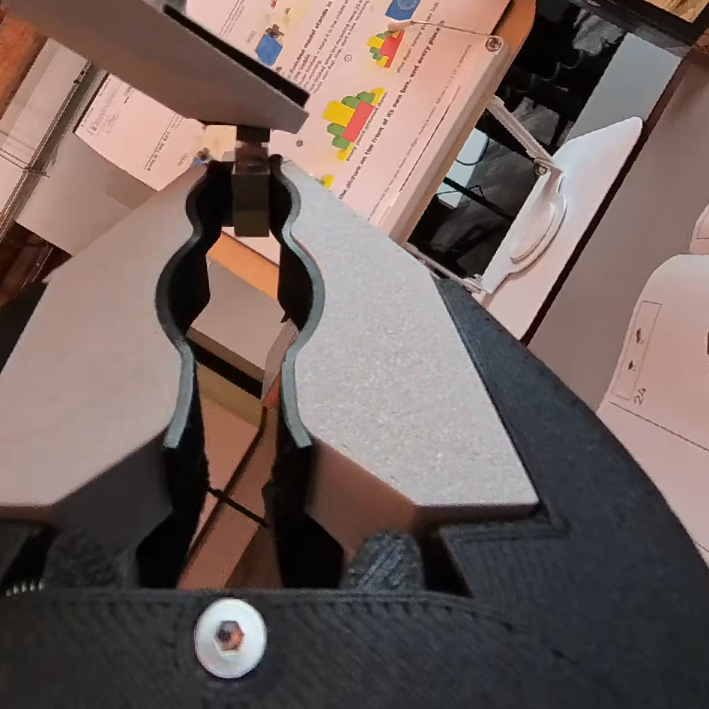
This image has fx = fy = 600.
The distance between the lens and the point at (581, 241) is 51cm.
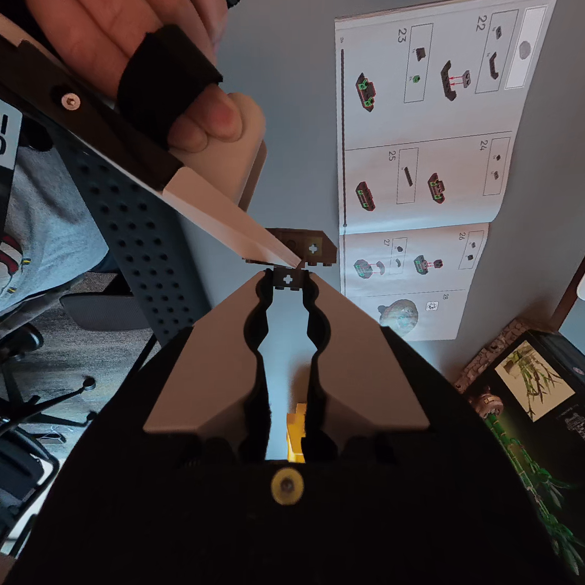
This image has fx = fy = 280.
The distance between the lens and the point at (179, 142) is 11cm.
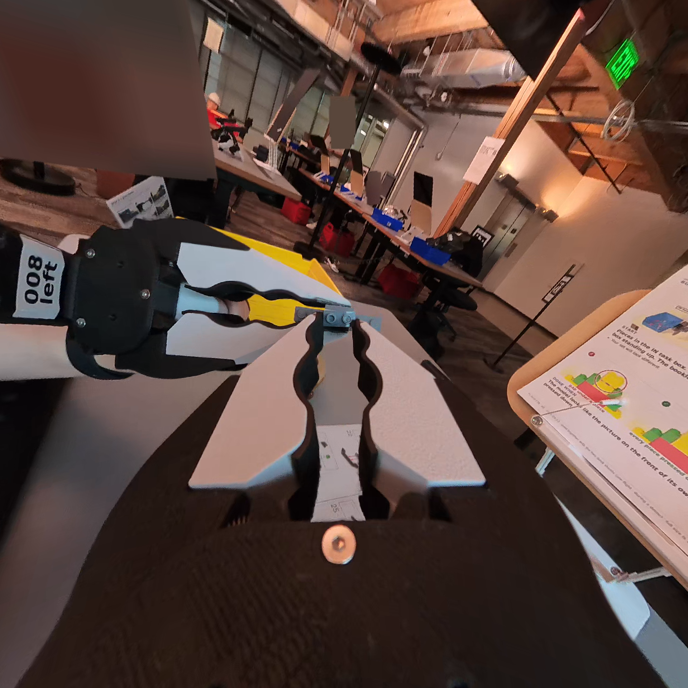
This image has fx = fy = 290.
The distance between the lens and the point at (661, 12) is 272cm.
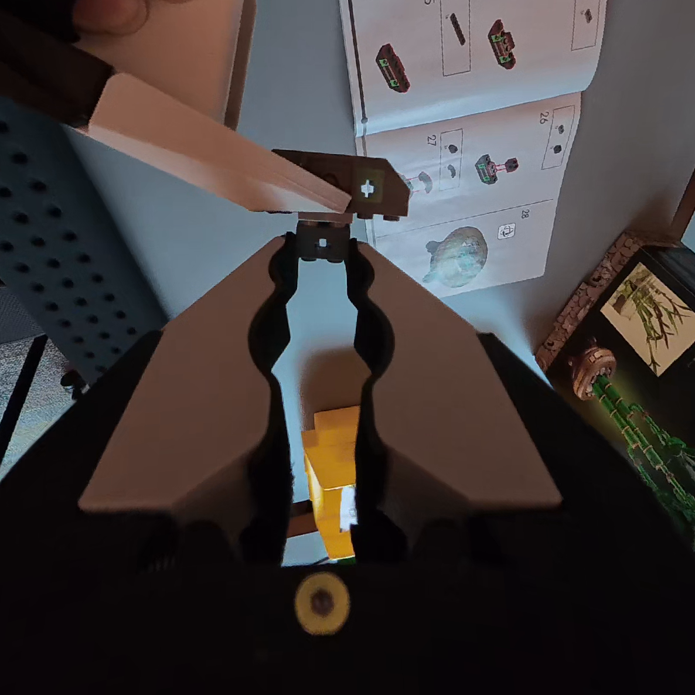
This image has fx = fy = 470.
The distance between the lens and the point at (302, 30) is 27cm.
